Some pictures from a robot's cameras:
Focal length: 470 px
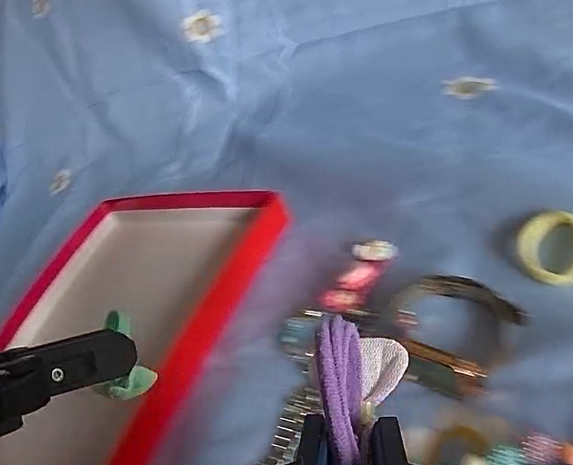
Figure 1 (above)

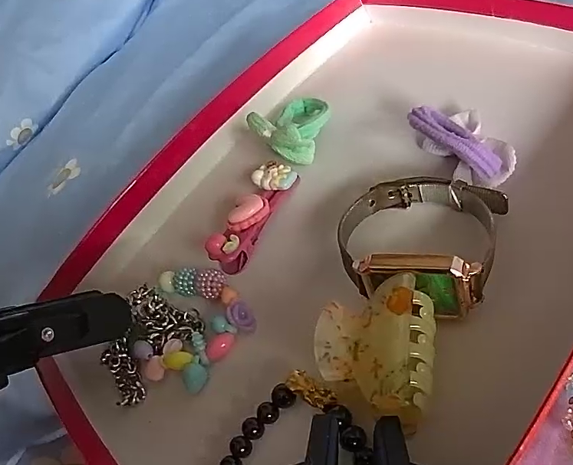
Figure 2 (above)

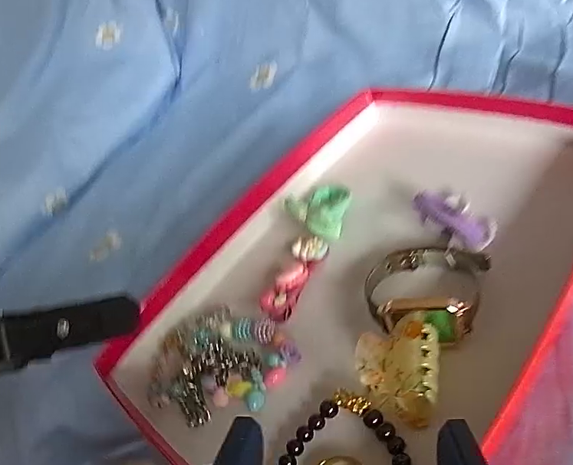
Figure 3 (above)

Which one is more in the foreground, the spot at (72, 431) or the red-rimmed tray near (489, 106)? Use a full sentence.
Checking the spot at (72, 431) against the red-rimmed tray near (489, 106), the one with less depth is the spot at (72, 431).
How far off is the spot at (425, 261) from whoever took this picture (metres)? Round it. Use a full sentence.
From the lens, the spot at (425, 261) is about 0.24 meters away.
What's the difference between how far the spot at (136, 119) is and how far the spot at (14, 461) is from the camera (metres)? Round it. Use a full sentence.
Along the optical axis, the spot at (136, 119) lies beyond the spot at (14, 461) by 0.47 meters.
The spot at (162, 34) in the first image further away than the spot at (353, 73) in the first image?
Yes
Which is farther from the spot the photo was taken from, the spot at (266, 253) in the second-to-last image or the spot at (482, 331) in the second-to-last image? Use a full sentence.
Comparing the spot at (482, 331) in the second-to-last image and the spot at (266, 253) in the second-to-last image, the more distant object is the spot at (266, 253) in the second-to-last image.
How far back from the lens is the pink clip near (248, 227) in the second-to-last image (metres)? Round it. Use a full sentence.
The depth of the pink clip near (248, 227) in the second-to-last image is 0.20 meters.
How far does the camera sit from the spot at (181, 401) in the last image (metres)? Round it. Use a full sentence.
The z-distance from the camera to the spot at (181, 401) in the last image is 0.24 meters.
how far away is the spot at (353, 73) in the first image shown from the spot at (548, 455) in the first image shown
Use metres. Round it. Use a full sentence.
A straight line from the spot at (548, 455) in the first image shown to the spot at (353, 73) in the first image shown would be 0.41 meters long.
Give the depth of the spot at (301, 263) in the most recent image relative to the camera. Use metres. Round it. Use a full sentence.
In camera coordinates, the spot at (301, 263) in the most recent image has a depth of 0.27 meters.
